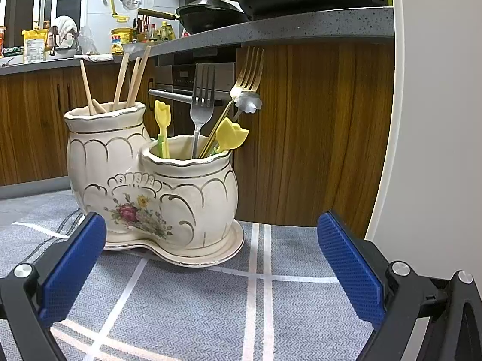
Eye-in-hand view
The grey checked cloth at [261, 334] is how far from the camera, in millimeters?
162
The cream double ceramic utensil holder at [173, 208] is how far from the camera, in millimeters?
208
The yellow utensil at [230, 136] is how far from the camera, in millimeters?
211
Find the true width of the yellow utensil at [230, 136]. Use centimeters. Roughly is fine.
2
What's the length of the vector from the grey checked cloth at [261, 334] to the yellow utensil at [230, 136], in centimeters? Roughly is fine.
16
